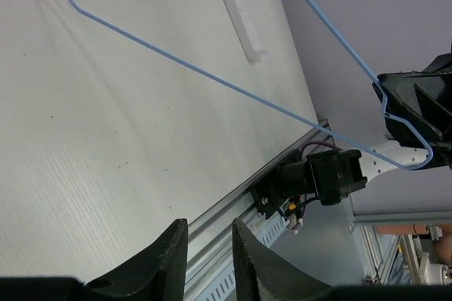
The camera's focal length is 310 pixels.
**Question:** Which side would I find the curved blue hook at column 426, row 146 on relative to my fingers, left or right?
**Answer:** right

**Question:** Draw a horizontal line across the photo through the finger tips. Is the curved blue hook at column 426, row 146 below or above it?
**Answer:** above

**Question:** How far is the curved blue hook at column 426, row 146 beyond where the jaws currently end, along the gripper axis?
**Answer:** 138 mm

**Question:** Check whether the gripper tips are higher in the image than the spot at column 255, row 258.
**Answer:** yes

